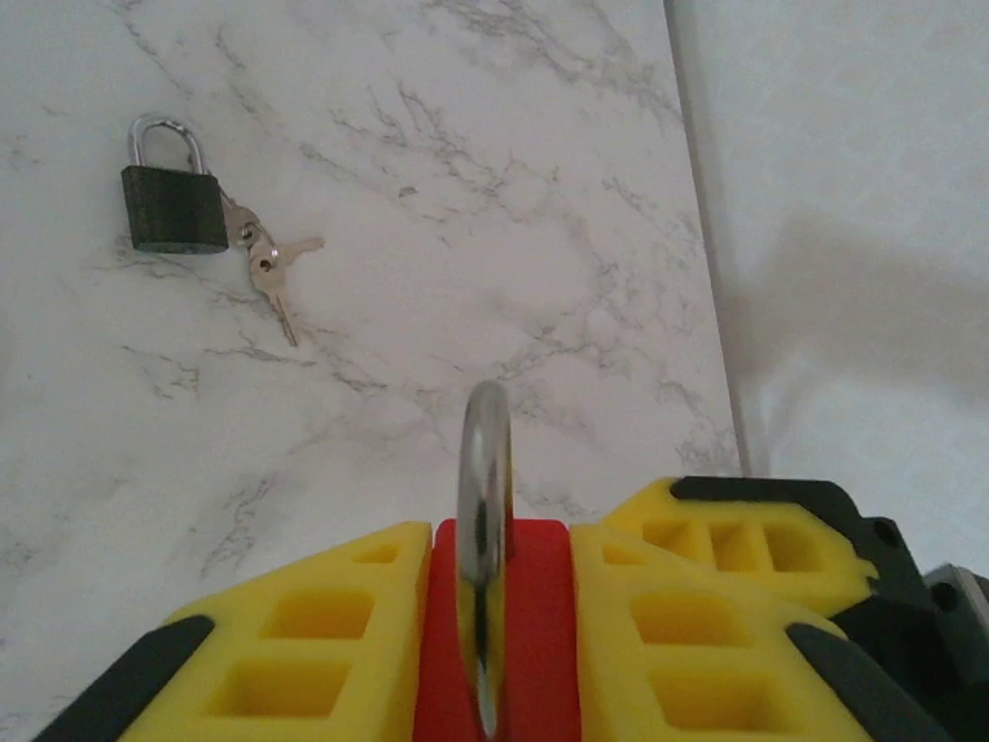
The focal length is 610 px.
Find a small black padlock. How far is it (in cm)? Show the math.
Location: (173, 204)
Edge pixels: (123, 193), (215, 178)
Size in the image = √((215 - 123)² + (193 - 178)²) = 93 px
Actual size ≈ 3.1 cm
Distance = focal length × actual size / size in the image = 610 × 3.1 / 93 = 20.3 cm
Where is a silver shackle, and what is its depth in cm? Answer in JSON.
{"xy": [486, 444], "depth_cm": 6.4}
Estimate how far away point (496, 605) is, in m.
0.06
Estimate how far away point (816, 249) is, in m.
0.62
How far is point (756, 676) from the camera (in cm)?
5.9
